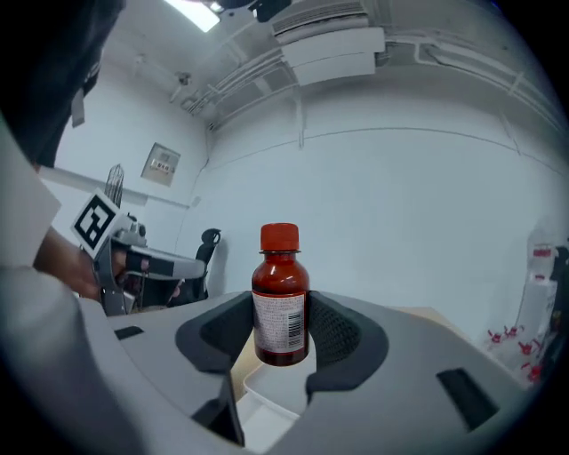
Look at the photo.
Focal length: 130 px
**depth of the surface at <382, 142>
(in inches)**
32.8 inches.

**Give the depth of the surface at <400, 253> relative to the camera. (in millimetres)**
699 millimetres.

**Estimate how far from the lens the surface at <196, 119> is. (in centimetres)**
170.2 centimetres.

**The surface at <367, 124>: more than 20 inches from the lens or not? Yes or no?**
Yes.

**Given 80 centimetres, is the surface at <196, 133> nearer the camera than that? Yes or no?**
No.

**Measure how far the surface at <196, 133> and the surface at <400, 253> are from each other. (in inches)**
118.8 inches.

